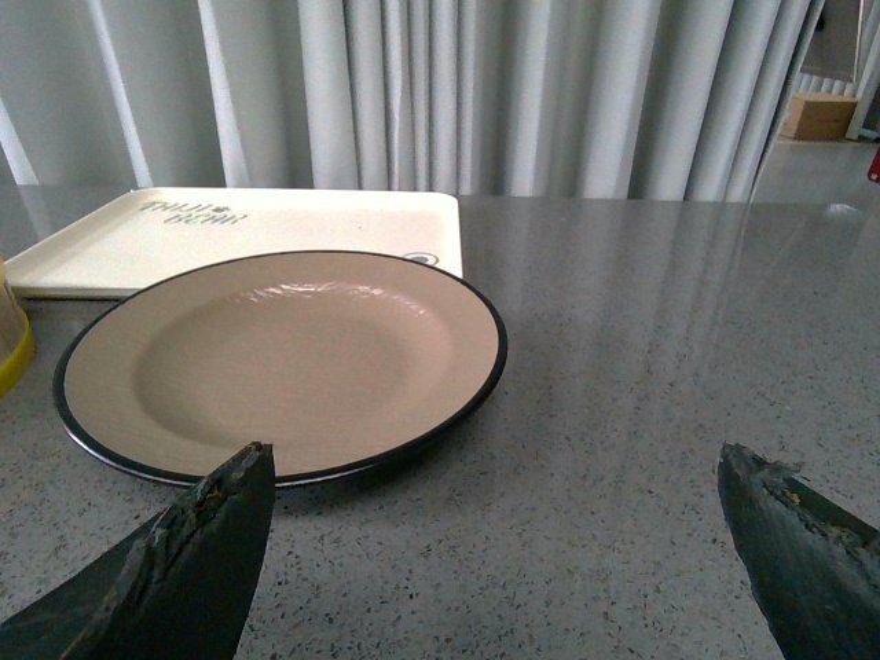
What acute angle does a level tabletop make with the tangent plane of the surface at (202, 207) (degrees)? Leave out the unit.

4

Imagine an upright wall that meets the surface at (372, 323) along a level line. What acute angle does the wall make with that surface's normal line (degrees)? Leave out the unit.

26

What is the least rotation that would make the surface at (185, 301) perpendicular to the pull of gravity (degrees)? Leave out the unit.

32

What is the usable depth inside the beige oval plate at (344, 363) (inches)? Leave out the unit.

1.5

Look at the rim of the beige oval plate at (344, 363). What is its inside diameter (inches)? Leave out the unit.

7.9

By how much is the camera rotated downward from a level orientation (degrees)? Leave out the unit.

30

